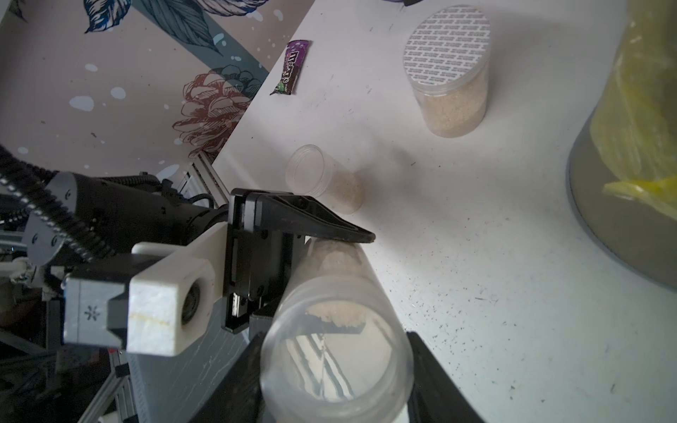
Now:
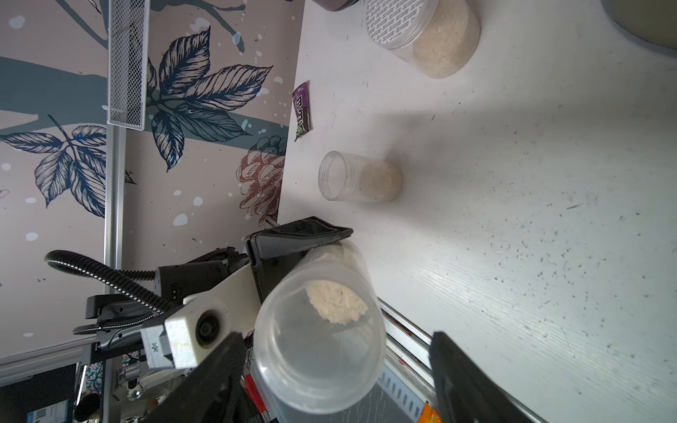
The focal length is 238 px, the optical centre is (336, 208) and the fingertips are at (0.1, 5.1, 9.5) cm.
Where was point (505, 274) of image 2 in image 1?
[410, 324]
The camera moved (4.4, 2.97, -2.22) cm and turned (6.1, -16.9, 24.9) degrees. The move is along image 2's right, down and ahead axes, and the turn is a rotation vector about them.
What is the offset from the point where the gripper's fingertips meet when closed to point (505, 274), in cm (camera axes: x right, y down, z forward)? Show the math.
In image 1: (410, 324)
Lens distortion: small, but non-square pixels can throw off triangulation
Depth: about 27.6 cm
Right of the camera: about 19.7 cm
Down from the camera: about 7.1 cm
From the fingertips = (right, down, depth) - fingertips = (19.7, 7.1, 27.6) - (0.1, 5.1, 9.5) = (19.6, 2.0, 18.1) cm
Between the fingers? no
